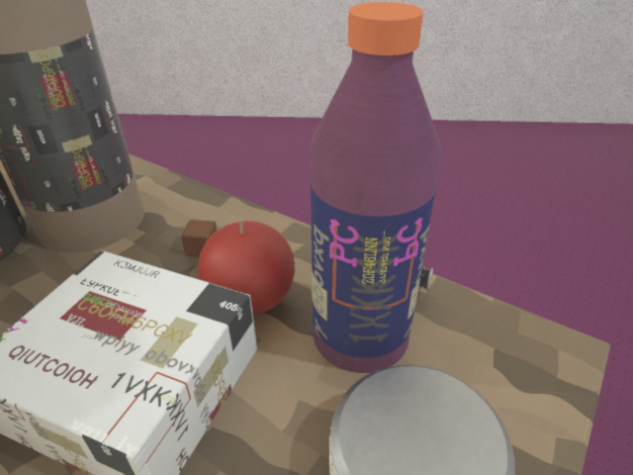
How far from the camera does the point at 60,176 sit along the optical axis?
1.120 feet

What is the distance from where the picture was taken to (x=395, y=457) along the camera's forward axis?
0.706 ft

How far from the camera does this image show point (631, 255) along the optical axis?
1817 mm

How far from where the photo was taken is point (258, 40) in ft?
8.349

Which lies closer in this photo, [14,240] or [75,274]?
[75,274]

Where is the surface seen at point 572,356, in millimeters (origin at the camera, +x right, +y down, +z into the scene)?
(161, 75, 301)

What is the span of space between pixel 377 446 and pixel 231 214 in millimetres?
256

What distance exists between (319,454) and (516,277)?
64.63 inches

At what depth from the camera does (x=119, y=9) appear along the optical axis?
98.01 inches

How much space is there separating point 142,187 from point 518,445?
14.80 inches

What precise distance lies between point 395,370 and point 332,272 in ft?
0.201

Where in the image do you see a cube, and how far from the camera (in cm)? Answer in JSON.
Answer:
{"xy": [197, 236], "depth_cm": 36.5}

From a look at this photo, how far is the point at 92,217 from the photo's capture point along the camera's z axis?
1.211 feet

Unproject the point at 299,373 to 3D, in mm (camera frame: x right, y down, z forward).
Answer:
(-11, 83, 292)

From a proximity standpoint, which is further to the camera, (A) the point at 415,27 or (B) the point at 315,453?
(B) the point at 315,453

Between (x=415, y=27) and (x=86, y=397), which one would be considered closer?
(x=415, y=27)

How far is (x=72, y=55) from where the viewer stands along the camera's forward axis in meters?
0.310

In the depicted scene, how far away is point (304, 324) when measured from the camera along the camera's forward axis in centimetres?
32.3
